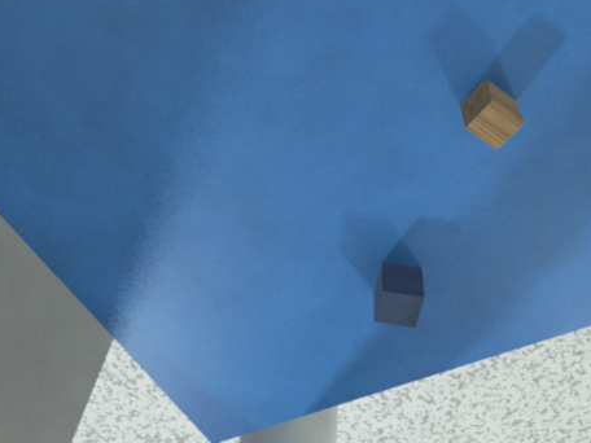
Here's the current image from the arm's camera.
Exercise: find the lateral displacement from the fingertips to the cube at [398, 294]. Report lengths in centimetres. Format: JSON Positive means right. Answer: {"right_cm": 3.3}
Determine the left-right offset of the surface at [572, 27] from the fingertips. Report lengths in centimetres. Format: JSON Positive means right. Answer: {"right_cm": 12.4}
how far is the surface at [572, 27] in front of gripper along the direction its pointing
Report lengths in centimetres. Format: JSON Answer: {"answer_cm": 30.3}
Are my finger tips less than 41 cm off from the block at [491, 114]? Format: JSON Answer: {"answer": true}
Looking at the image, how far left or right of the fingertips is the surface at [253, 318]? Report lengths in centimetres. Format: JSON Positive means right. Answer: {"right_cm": -6.9}
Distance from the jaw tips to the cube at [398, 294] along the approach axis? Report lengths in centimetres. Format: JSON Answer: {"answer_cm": 27.3}
